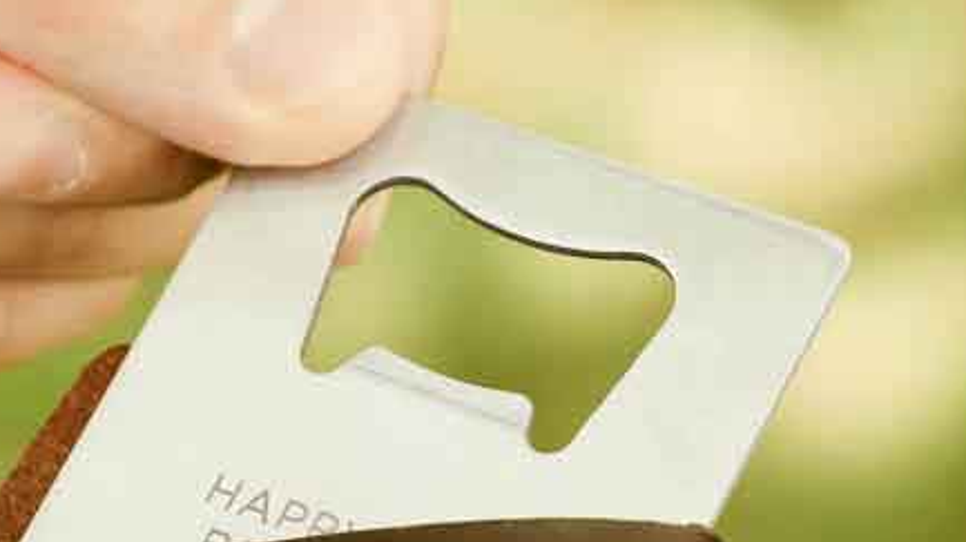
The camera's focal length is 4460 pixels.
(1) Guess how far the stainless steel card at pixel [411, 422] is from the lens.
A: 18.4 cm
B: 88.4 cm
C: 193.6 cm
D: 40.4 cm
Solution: D
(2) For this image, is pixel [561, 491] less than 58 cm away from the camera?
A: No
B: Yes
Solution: B
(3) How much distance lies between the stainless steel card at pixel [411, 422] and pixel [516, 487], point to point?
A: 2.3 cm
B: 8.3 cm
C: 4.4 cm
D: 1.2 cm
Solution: D
